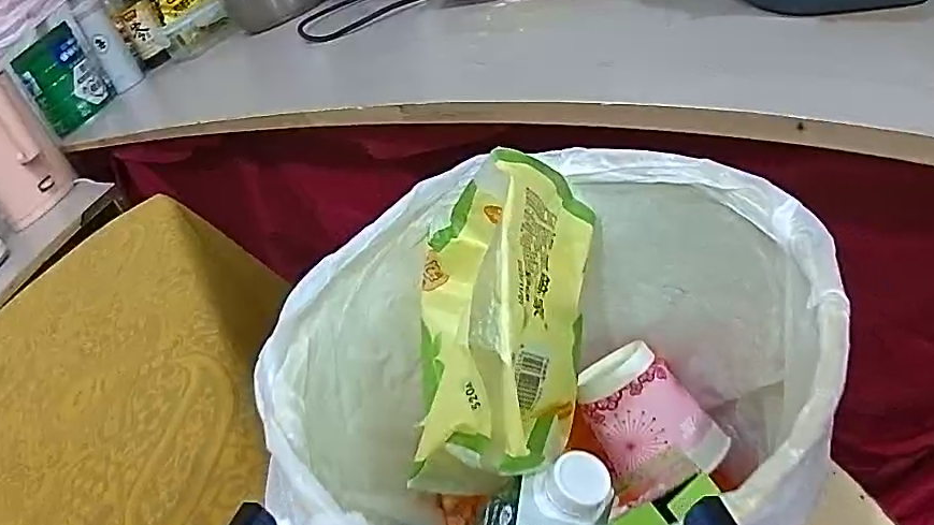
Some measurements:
For a robot that picked up the yellow-green snack bag at (504, 310), which way would it carry it to reach the pink paper cup, left or right in the frame?
Options: right | left
right

Hey, how would you shift the white-capped carton at (552, 514) so it ends up where the white-lined trash bin at (735, 246) is? Use the camera's left/right, up/down and forward/back.
Options: left by 9 cm, up by 12 cm, forward by 2 cm | right by 9 cm, down by 12 cm, forward by 2 cm | left by 9 cm, down by 12 cm, forward by 2 cm | right by 9 cm, up by 12 cm, forward by 2 cm
right by 9 cm, up by 12 cm, forward by 2 cm

Starting from the yellow-green snack bag at (504, 310), which way in the image do you go to reach the white-capped carton at (552, 514): up or down?
Options: down | up
down

Is the yellow-green snack bag at (504, 310) less than 12 cm in width?
Options: Yes | No
Yes

Looking at the frame, which way is the white-lined trash bin at (735, 246) from the pink paper cup, up or down?
Options: down | up
up

